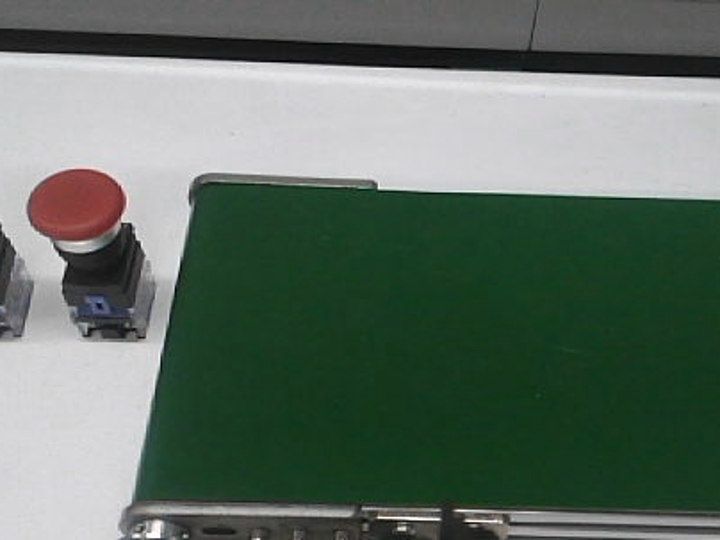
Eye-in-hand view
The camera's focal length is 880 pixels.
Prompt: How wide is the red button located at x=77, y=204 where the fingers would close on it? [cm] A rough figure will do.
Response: 4

